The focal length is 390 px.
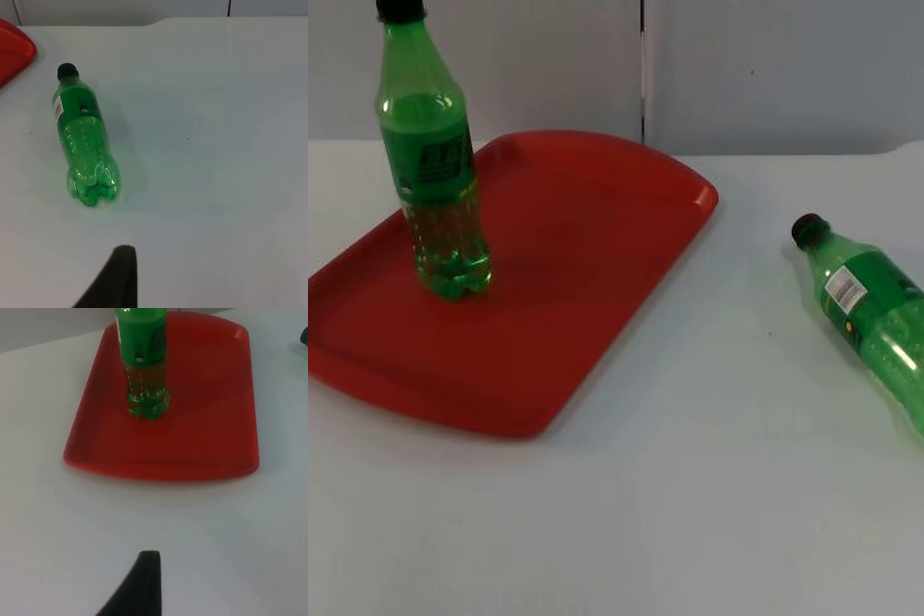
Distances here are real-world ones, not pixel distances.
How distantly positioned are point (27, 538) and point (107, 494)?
10.4cm

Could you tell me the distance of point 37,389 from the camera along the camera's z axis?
0.64 m

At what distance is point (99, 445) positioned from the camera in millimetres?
545

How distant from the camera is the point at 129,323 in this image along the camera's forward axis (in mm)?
459

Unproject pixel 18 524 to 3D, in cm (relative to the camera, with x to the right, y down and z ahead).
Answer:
(-15.7, 7.3, 46.9)

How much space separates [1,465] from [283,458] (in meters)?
0.37

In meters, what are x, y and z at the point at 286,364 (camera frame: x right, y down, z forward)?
(0.220, -0.162, 0.654)

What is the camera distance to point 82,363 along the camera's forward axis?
26.67 inches

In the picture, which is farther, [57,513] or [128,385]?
[128,385]

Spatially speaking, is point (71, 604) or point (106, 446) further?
point (106, 446)

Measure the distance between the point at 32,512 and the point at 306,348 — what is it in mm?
524

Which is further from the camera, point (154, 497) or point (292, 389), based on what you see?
point (292, 389)

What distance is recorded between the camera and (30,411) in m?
0.60

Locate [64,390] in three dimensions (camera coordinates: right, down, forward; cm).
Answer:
(-13.9, -11.2, 63.0)

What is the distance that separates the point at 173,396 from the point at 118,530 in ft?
0.80

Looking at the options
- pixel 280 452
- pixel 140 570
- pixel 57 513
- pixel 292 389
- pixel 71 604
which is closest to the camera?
pixel 140 570

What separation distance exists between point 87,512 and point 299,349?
0.47m

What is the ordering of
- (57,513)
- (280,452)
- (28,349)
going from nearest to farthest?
(57,513) < (280,452) < (28,349)

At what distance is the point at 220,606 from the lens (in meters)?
0.39

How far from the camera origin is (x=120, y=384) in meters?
0.63

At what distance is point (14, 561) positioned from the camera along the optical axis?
1.436 ft

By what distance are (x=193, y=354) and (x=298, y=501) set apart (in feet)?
1.08

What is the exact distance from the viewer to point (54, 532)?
459 millimetres
